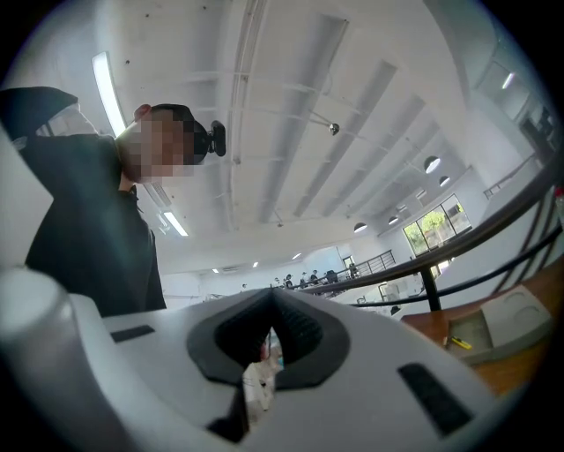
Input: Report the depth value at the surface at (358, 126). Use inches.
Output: 99.8 in
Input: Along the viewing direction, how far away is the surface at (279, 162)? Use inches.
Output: 126.4 in
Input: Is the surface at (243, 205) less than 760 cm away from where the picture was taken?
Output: Yes
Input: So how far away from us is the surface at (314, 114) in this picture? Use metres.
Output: 2.126 m
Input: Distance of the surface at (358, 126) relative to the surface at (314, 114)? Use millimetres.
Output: 1370 mm
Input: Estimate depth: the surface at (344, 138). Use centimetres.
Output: 288.3 cm
